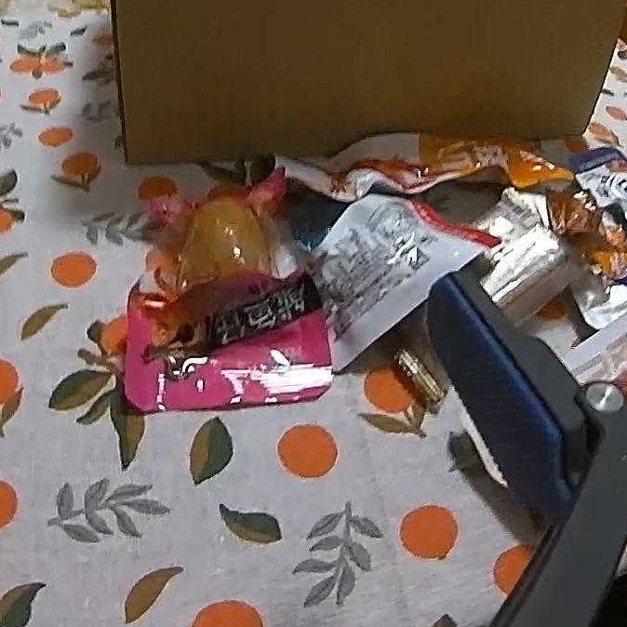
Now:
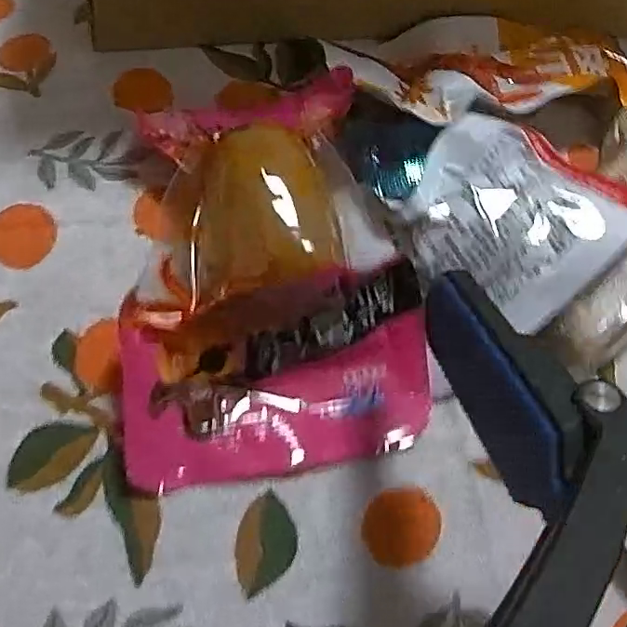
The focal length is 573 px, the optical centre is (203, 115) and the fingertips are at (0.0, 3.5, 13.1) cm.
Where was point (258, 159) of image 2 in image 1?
[215, 214]
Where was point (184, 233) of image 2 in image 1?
[172, 261]
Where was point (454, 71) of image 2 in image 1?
[368, 169]
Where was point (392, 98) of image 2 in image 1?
[322, 189]
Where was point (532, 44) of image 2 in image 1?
[440, 149]
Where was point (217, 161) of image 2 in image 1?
[193, 220]
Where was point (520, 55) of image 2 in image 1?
[430, 157]
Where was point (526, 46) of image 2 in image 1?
[436, 151]
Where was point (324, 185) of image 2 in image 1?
[264, 238]
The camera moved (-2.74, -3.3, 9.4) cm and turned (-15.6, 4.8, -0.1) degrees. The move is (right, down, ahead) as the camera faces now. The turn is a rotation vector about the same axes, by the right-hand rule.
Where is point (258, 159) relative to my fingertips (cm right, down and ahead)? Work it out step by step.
Same point in image 1: (215, 214)
Lens distortion: small
Without the rotation = (215, 214) rotated by (15.6, -4.8, 0.1) degrees = (167, 57)
Disparity in y = 57 - 159 = -102 px
Pixels from centre = 57 - 115 = -58 px
Depth = (focal length * move down - pixels from centre * move ahead) / disparity = (573 * (-3.3) - (-58) * 9.4) / (-102) = (-1890.9 - (-545.2)) / (-102) = -1345.7 / (-102) = 13.2 cm
Right of the camera = (x - centre x) * depth / focal length = (258 - 203) * 13.2 / 573 = 1.3 cm
Down from the camera = (y - centre y) * depth / focal length = (159 - 115) * 13.2 / 573 = 1.0 cm
From the fingertips = (right, down, depth) - fingertips = (1.3, 1.0, 13.2) - (0.0, 3.5, 13.1) = (1.3, -2.5, 0.1) cm
Is that point where the fingertips would close? no
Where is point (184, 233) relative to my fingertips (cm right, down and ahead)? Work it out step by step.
Same point in image 1: (172, 261)
Lens distortion: small
Without the rotation = (172, 261) rotated by (15.6, -4.8, 0.1) degrees = (125, 102)
Disparity in y = 102 - 233 = -131 px
Pixels from centre = 102 - 115 = -13 px
Depth = (focal length * move down - pixels from centre * move ahead) / disparity = (573 * (-3.3) - (-13) * 9.4) / (-131) = (-1890.9 - (-122.2)) / (-131) = -1768.7 / (-131) = 13.5 cm
Right of the camera = (x - centre x) * depth / focal length = (184 - 203) * 13.5 / 573 = -0.4 cm
Down from the camera = (y - centre y) * depth / focal length = (233 - 115) * 13.5 / 573 = 2.8 cm
From the fingertips = (right, down, depth) - fingertips = (-0.4, 2.8, 13.5) - (0.0, 3.5, 13.1) = (-0.4, -0.7, 0.4) cm
Is that point where the fingertips would close? maybe
